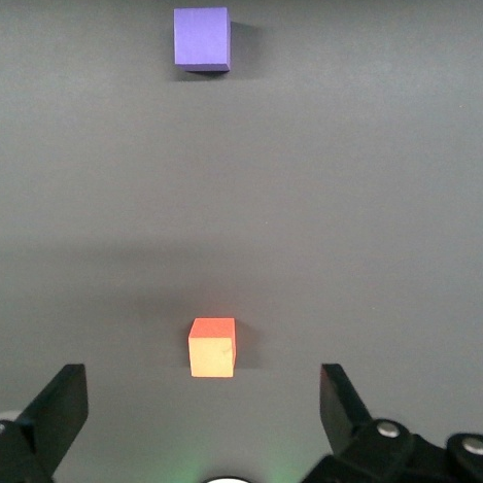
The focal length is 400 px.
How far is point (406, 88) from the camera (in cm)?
50.6
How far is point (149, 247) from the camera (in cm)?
59.1
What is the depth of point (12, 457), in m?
0.10
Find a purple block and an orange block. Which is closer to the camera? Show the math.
Purple block: pixel (202, 36), depth ≈ 46.1 cm
Orange block: pixel (212, 348), depth ≈ 56.0 cm
Compare the depths: 46.1 < 56.0
Closer to the camera: purple block
